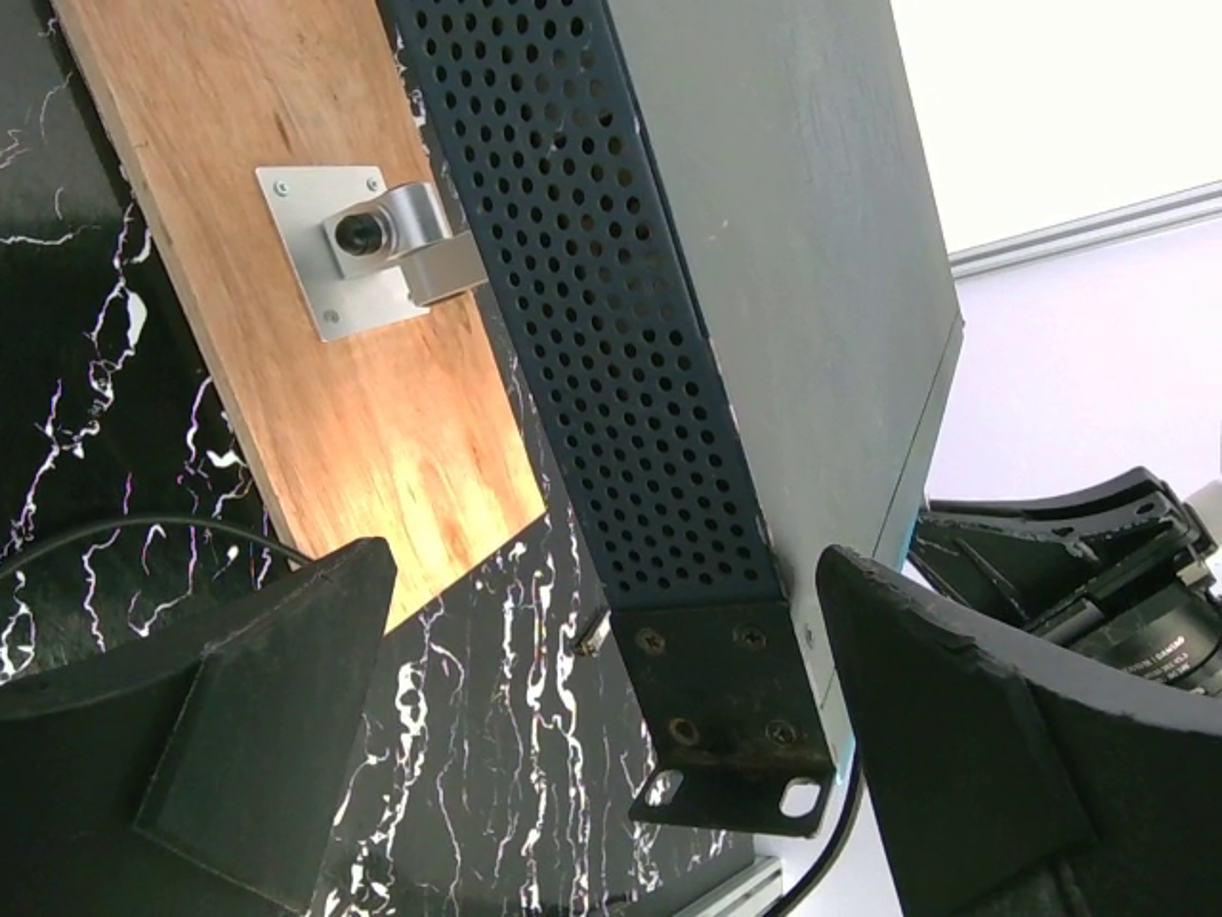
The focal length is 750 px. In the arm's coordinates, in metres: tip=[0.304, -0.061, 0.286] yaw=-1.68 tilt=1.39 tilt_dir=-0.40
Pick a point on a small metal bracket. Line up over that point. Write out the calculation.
Small metal bracket: at (363, 239)
Going straight down, the gripper lands: left of the picture
Gap right in the picture ≈ 0.097 m
Gap up in the picture ≈ 0.234 m
Picture right, in the arm's axes = (cos(yaw), sin(yaw)) = (cos(-1.68), sin(-1.68)) = (-0.109, -0.994)
Picture up, in the arm's axes = (-sin(yaw), cos(yaw)) = (0.994, -0.109)
Move = gap right × picture right + gap up × picture up = 0.097 × (-0.109, -0.994) + 0.234 × (0.994, -0.109) = (0.222, -0.122) m
New position = tip + move = (0.304, -0.061) + (0.222, -0.122) = (0.526, -0.183) m
Length of the move = √(0.222² + (-0.122)²) = 0.253 m
Already lined up (within 0.02 m)? 0.253 ≥ 0.02, so no
